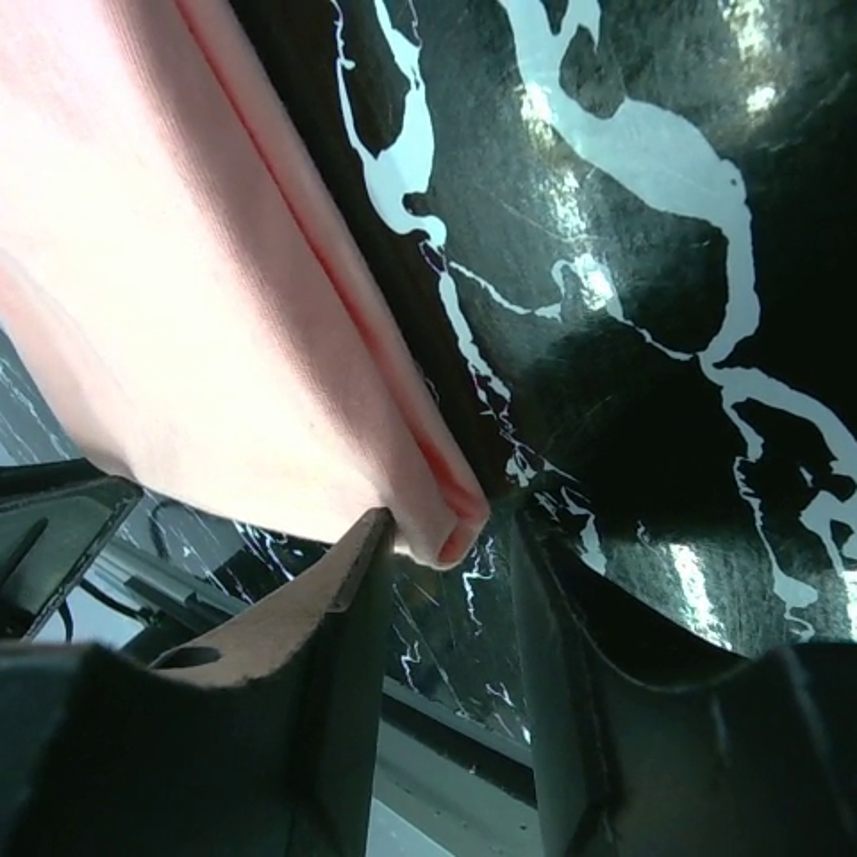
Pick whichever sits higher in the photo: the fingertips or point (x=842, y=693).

the fingertips

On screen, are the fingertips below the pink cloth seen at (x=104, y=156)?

yes

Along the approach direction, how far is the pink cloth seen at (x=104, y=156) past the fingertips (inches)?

1.8

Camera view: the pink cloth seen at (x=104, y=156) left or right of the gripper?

left

